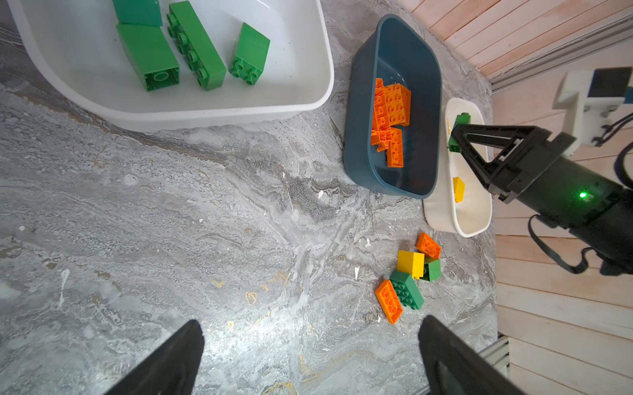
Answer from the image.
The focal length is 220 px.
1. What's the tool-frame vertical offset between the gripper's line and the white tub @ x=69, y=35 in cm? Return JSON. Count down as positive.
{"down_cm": -12.3}
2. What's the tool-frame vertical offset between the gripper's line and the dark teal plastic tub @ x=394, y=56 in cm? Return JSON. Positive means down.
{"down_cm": -13.0}
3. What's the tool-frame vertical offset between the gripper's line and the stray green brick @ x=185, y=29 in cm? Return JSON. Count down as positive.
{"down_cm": -13.2}
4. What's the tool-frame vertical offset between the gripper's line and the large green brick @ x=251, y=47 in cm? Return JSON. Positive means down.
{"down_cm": -12.2}
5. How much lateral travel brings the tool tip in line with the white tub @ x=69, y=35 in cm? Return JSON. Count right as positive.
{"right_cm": -19.7}
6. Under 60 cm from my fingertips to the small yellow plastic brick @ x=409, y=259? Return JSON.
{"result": true}
